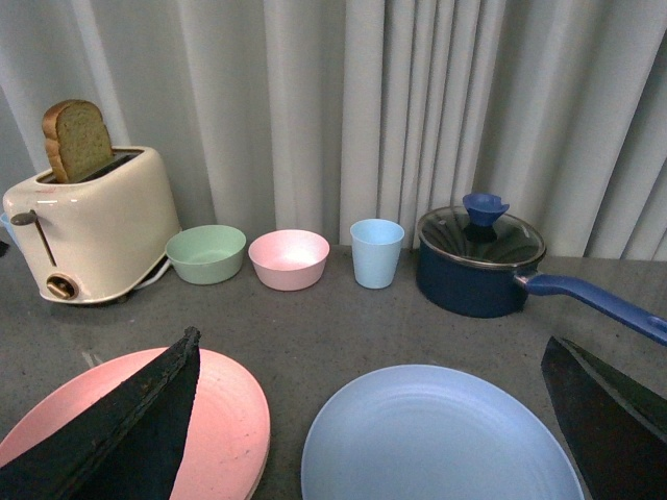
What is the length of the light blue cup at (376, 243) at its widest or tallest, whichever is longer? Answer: 4.0 inches.
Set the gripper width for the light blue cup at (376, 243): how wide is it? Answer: 2.5 inches.
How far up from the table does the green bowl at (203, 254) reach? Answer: 1.6 inches.
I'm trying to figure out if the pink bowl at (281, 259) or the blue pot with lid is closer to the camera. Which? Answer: The blue pot with lid.
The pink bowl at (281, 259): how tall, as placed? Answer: 1.7 inches.
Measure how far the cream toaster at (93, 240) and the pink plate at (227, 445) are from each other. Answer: 11.8 inches.
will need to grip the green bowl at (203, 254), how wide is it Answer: 4.3 inches.
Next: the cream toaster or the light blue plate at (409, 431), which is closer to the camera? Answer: The light blue plate.
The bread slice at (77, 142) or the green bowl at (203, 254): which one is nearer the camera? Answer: The bread slice.
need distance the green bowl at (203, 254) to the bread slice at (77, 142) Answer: 9.0 inches.
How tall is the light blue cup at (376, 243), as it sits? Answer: 3.1 inches.
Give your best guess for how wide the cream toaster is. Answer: 8.2 inches.
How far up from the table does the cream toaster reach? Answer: 6.4 inches.
